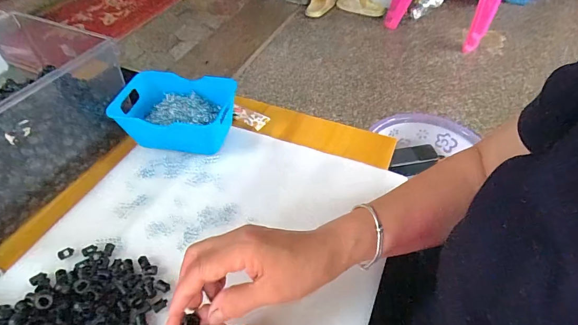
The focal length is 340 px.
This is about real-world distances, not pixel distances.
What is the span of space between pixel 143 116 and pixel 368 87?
3.605 feet

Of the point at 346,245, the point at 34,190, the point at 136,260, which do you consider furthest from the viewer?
the point at 34,190

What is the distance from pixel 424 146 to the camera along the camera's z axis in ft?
2.729

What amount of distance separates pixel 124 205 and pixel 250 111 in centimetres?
23.1

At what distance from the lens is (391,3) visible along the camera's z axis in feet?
5.615

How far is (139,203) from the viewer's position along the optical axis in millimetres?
430

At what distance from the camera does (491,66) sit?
61.11 inches

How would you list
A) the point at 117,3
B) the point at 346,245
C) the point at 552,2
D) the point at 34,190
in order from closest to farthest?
the point at 346,245 < the point at 34,190 < the point at 117,3 < the point at 552,2

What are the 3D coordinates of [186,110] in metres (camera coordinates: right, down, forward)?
(-0.142, -0.072, 0.480)

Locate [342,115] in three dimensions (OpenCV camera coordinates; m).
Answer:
(0.204, -0.179, 1.303)

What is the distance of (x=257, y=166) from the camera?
466 millimetres

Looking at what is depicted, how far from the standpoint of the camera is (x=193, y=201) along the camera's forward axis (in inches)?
16.95

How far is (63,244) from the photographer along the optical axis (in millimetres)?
393

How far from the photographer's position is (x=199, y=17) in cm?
159.2

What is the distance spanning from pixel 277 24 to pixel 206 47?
42.4 centimetres

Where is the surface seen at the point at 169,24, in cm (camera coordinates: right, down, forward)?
(-51.5, -59.5, 149.9)

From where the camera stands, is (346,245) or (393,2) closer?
(346,245)

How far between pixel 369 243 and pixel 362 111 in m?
1.081

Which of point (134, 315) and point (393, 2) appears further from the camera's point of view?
point (393, 2)

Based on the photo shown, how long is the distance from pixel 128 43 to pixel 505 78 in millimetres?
1596

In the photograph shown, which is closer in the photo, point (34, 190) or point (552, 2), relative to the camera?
point (34, 190)

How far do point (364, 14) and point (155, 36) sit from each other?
1075 millimetres

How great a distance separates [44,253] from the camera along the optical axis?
0.386m
